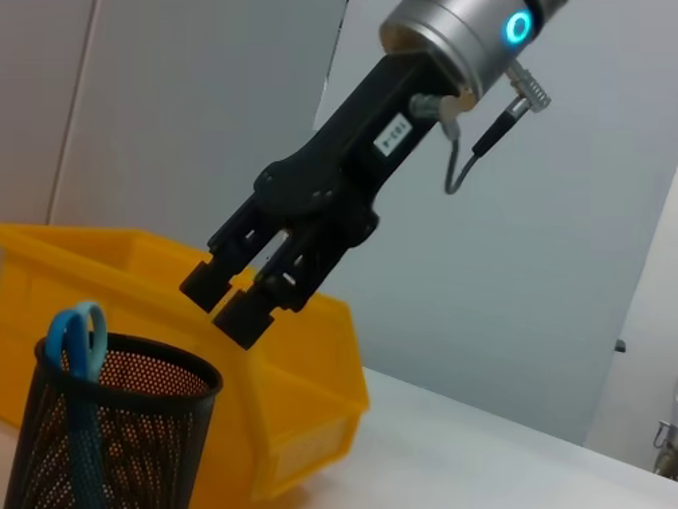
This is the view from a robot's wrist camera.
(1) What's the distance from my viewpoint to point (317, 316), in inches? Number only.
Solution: 21.6
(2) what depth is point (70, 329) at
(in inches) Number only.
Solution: 13.9
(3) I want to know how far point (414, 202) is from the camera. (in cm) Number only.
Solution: 92.3
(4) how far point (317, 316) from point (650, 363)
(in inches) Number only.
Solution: 89.6
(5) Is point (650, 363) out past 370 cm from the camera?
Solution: no
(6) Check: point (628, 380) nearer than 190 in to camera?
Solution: yes
